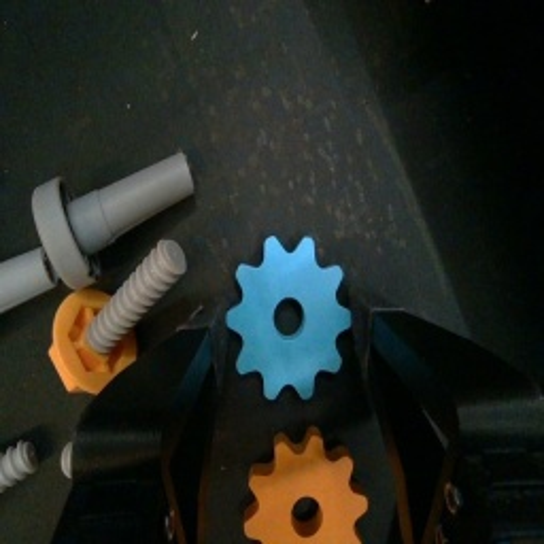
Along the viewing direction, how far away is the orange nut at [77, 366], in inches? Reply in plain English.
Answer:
The camera is separated from the orange nut at [77, 366] by 4.6 in.
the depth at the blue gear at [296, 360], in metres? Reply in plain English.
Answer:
Relative to the camera, the blue gear at [296, 360] sits at a depth of 0.137 m.
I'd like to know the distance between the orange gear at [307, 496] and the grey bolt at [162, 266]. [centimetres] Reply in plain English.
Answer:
Measured in 3D, the distance from the orange gear at [307, 496] to the grey bolt at [162, 266] is 9.4 cm.
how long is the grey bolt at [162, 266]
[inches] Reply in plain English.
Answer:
The actual length of the grey bolt at [162, 266] is close to 1.7 in.
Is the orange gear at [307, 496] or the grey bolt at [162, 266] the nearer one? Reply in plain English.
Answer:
In the comparison between the orange gear at [307, 496] and the grey bolt at [162, 266], the closer to the camera is the grey bolt.
